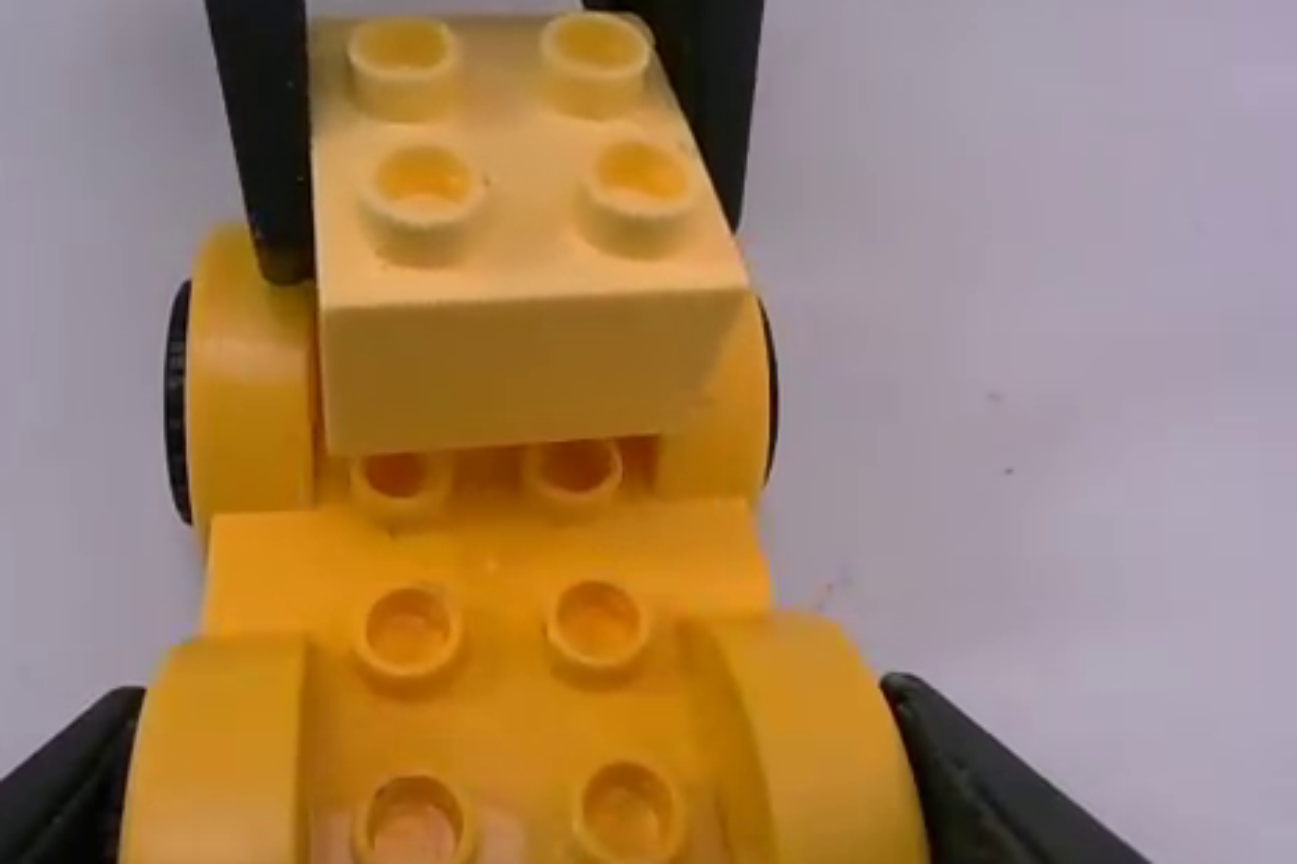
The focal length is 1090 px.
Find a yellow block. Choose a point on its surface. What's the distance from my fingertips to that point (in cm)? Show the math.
Where the fingertips would meet: pixel (514, 745), depth ~ 9.5 cm
Yellow block: pixel (531, 265), depth ~ 8.3 cm
Ahead = object depth - fingertip depth = 8.3 - 9.5 = -1.2 cm
Right of the fingertips ~ 0.1 cm
Down from the fingertips ~ -4.1 cm
Total distance = sqrt(ahead**2 + right**2 + down**2) = sqrt((-1.2)**2 + 0.1**2 + (-4.1)**2) = 4.3 cm
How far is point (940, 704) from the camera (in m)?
0.085
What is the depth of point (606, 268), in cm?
8.3
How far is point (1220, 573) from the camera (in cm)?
12.8
